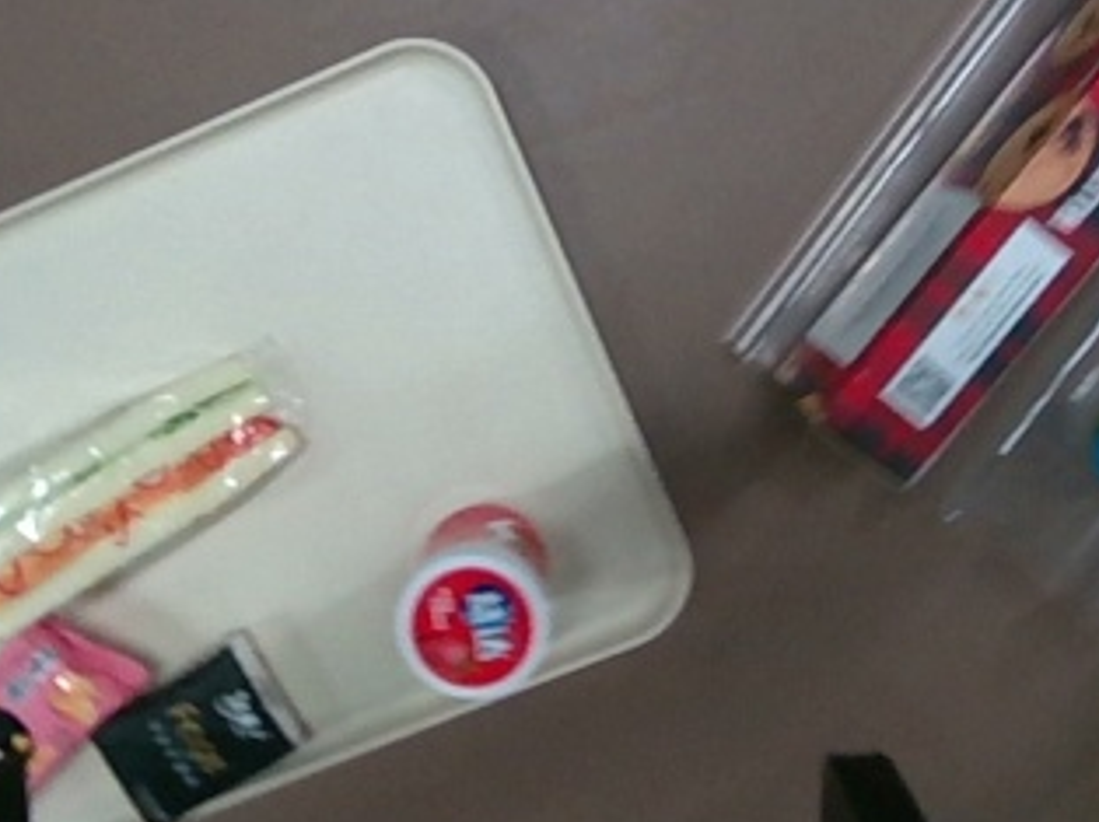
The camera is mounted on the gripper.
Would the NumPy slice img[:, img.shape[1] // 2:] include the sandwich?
no
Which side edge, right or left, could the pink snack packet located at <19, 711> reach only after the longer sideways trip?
right
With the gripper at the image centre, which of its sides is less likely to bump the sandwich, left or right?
right
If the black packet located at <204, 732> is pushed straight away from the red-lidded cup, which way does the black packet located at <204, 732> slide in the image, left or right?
left
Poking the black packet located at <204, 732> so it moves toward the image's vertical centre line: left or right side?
left
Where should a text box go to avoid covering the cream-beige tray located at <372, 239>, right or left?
right
